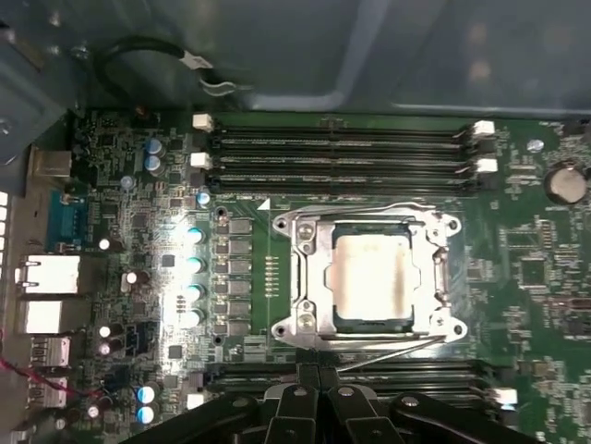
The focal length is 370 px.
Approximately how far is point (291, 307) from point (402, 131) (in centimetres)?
11.5

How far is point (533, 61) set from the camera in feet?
0.52

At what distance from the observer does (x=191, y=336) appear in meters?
0.19

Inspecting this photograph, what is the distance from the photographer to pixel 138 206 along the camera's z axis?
19.5 centimetres

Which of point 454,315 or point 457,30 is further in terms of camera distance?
point 454,315

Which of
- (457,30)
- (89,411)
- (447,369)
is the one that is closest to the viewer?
(457,30)

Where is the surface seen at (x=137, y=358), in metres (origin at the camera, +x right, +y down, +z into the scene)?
(-0.081, 0.067, 0.186)

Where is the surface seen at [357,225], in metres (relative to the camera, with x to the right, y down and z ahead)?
(0.033, -0.001, 0.194)

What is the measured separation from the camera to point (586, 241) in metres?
0.21

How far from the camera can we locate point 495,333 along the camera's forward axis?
0.20 metres

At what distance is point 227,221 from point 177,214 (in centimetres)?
2.7

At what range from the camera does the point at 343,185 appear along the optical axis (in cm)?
20.1

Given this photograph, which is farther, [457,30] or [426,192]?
[426,192]

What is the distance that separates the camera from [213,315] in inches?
7.48

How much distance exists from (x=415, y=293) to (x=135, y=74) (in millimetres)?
174

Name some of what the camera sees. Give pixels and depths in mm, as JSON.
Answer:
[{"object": "cpu", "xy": [371, 273], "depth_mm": 189}, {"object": "metal-framed socket", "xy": [305, 277], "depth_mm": 190}]

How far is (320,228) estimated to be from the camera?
0.634ft

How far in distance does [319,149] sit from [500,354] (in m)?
0.15
